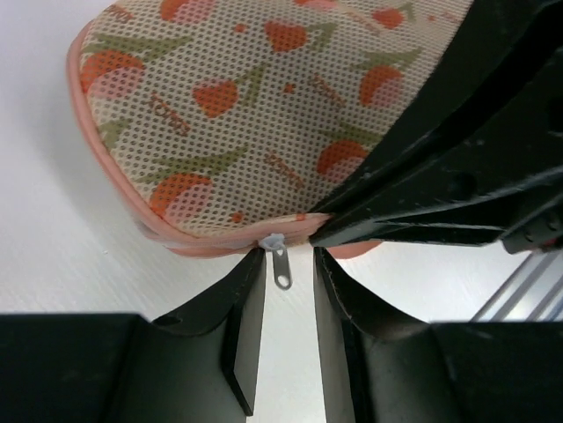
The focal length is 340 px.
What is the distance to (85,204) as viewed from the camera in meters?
0.191

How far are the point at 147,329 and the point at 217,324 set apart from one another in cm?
3.2

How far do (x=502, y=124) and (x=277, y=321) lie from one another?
7.28 inches

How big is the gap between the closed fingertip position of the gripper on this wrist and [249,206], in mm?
31

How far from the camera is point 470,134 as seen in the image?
9.8 cm

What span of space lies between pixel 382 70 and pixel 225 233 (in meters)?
0.117

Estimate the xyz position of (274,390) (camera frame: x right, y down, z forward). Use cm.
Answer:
(-0.7, 12.0, 23.0)

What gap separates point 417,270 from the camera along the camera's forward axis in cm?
27.4

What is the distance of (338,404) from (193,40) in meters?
0.167

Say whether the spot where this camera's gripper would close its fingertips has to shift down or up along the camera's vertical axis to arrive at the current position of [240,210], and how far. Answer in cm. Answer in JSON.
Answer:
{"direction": "up", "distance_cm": 2.0}

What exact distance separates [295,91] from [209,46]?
47 millimetres

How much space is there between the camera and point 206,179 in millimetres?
160

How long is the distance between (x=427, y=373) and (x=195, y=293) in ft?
0.643

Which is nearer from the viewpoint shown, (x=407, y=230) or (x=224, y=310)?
(x=224, y=310)

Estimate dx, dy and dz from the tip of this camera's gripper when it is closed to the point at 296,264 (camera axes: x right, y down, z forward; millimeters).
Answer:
(6, 17, 87)

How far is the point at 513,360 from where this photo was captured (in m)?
0.031

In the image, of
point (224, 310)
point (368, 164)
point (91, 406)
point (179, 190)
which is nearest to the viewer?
point (91, 406)

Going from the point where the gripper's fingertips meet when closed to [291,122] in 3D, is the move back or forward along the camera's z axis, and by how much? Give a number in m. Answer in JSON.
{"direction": "forward", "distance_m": 0.023}

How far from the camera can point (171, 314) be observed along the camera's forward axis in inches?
3.08

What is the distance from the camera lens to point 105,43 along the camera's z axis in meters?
0.160

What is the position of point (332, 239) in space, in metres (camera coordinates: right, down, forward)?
(0.022, 0.012, 0.158)

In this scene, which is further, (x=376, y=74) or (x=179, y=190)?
(x=376, y=74)

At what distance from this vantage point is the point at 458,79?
96 mm

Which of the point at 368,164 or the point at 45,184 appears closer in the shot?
the point at 368,164

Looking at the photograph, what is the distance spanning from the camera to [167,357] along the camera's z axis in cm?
4.3

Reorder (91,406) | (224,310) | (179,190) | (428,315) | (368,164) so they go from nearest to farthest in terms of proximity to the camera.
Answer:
1. (91,406)
2. (224,310)
3. (368,164)
4. (179,190)
5. (428,315)

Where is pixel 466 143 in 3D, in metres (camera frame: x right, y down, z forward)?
(0.050, -0.019, 0.095)
